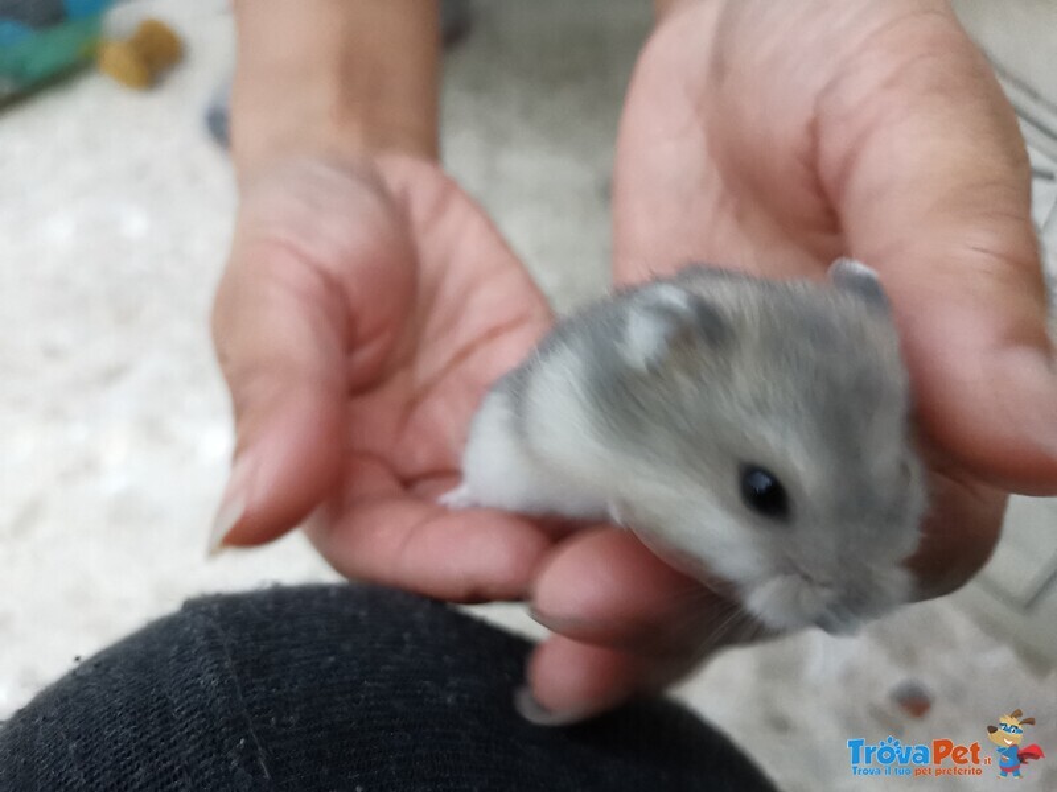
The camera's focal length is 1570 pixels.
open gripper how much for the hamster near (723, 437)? Approx. 0.045 metres
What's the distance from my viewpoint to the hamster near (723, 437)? Approx. 0.231 metres
